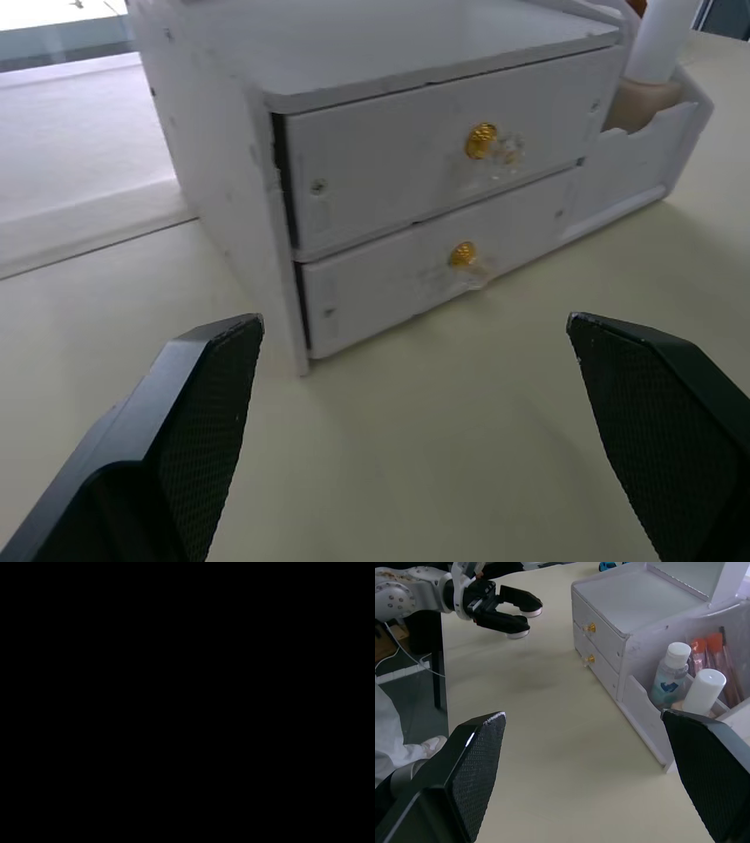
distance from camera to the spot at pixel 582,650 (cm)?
40.5

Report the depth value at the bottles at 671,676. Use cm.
25.6

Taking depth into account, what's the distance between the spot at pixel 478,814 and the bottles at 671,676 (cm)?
24.5

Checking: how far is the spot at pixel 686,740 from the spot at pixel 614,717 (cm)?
25.3

